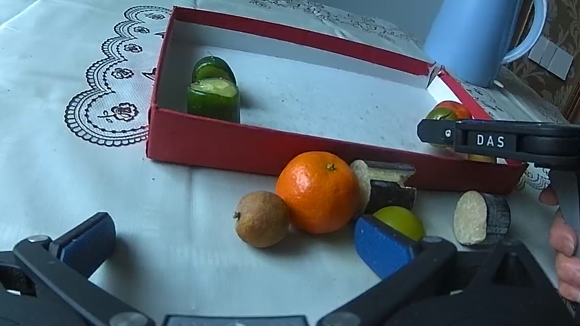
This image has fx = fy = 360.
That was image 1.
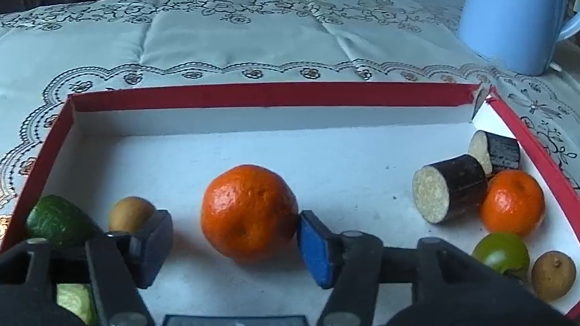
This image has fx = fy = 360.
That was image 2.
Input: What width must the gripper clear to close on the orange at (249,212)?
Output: 4.1 centimeters
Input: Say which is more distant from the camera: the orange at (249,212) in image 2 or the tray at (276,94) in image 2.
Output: the tray
